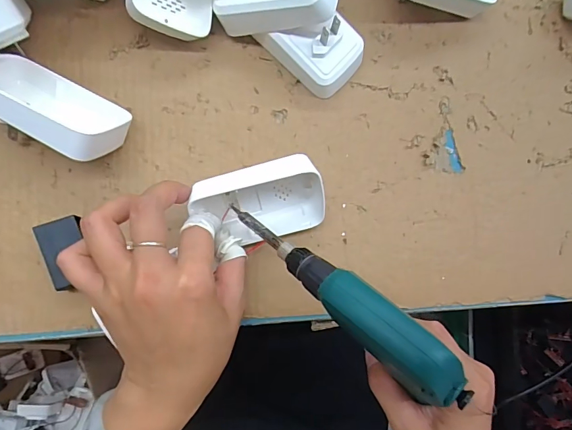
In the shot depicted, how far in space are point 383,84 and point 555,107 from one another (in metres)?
0.17

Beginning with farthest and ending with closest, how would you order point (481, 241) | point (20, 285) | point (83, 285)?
point (481, 241) > point (20, 285) > point (83, 285)

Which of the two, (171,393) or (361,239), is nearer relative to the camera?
(171,393)

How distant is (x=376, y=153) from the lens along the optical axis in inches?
13.38

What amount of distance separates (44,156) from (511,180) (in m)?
0.39

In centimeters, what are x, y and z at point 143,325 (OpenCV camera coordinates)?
(-7.9, 6.3, 22.2)

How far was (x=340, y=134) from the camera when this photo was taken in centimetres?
33.9

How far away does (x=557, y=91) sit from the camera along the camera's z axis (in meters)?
0.36

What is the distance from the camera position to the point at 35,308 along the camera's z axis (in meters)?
0.30

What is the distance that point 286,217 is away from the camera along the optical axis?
31.6 centimetres

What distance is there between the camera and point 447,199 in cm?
33.9

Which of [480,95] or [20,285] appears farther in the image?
[480,95]

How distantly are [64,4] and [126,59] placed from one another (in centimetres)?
5.7

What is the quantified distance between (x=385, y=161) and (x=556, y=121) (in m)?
0.17

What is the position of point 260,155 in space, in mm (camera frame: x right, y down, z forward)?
(-19, -48, 331)

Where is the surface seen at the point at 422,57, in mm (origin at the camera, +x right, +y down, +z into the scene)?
(124, -139, 356)

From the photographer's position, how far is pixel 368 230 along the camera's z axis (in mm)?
327

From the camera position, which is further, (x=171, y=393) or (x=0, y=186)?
(x=0, y=186)

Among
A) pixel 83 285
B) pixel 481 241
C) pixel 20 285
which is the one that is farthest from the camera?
pixel 481 241

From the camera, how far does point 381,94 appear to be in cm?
34.8

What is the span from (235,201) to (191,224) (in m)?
0.06

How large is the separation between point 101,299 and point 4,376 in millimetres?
975

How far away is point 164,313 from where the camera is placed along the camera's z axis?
22.0 centimetres
